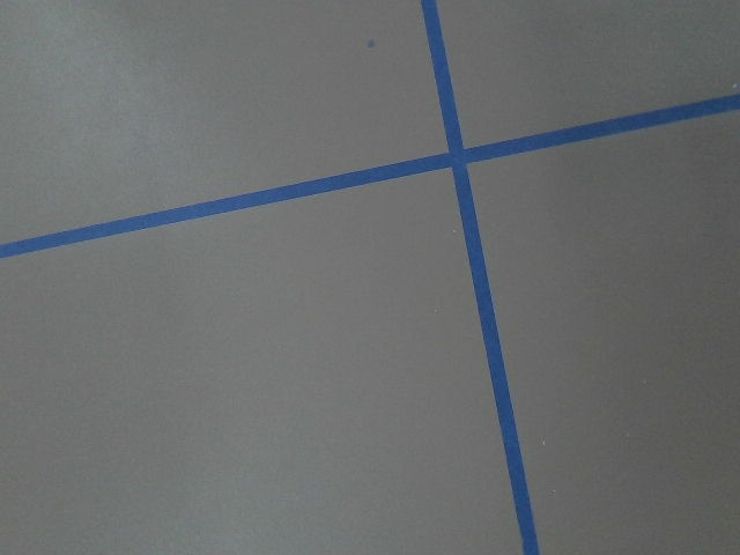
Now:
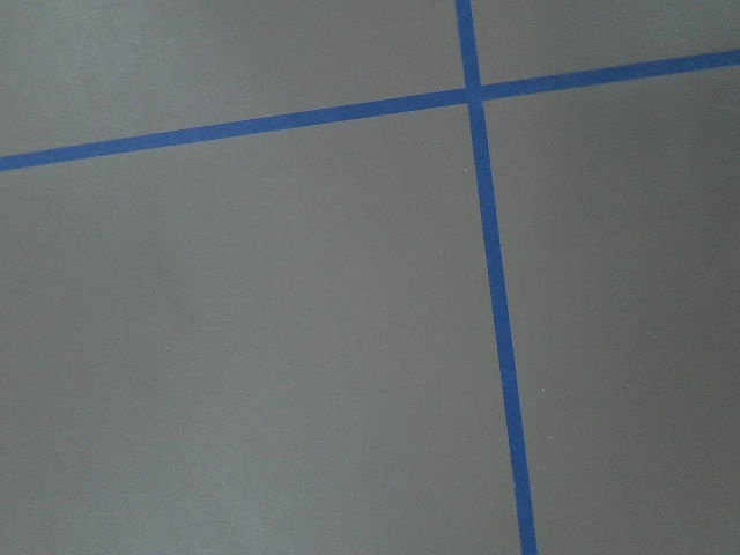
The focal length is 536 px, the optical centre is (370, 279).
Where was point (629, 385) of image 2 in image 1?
[631, 434]
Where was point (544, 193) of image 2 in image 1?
[532, 249]
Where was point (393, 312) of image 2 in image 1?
[393, 373]
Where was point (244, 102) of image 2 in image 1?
[239, 178]
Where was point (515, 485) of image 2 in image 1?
[524, 539]
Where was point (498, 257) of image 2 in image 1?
[492, 313]
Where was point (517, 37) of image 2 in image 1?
[495, 101]
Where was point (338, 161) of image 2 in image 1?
[331, 229]
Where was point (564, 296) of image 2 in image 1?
[560, 348]
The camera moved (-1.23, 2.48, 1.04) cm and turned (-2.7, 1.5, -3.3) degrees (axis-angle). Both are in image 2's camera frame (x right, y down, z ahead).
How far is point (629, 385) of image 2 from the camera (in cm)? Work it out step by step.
Same point in image 1: (631, 434)
Lens distortion: small
Corrected for the turn = (631, 434) rotated by (2.7, -1.5, 3.3) degrees = (602, 419)
Disparity in y = 419 − 385 = 34 px
Pixels from centre = 419 − 279 = 140 px
Depth = (focal length × move down − pixels from centre × move ahead) / disparity = (536 × 2.48 − 140 × 1.04) / 34 = (1329.28 − 145.6) / 34 = 1183.68 / 34 = 34.8 cm
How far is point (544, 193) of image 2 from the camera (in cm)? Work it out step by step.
Same point in image 1: (532, 249)
Lens distortion: small
Corrected for the turn = (532, 249) rotated by (2.7, -1.5, 3.3) degrees = (519, 233)
Disparity in y = 233 − 193 = 40 px
Pixels from centre = 233 − 279 = -46 px
Depth = (focal length × move down − pixels from centre × move ahead) / disparity = (536 × 2.48 − (-46) × 1.04) / 40 = (1329.28 − (-47.84)) / 40 = 1377.12 / 40 = 34.4 cm
